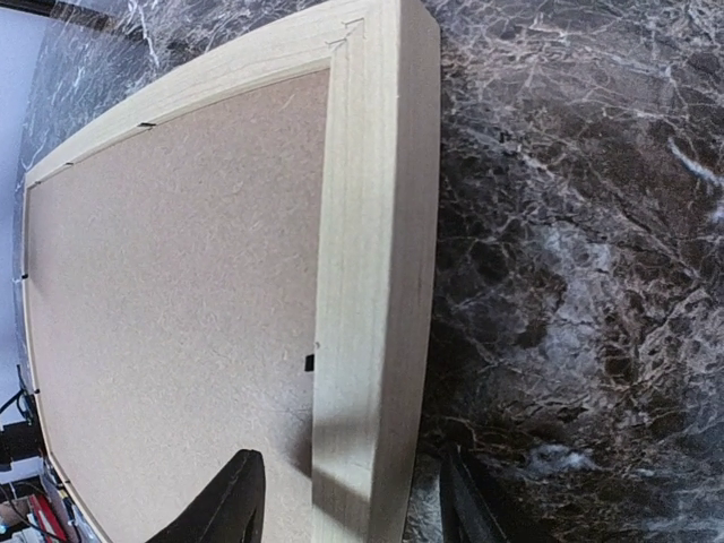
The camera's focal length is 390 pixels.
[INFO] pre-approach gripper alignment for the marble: Right 2 in; up 1 in.
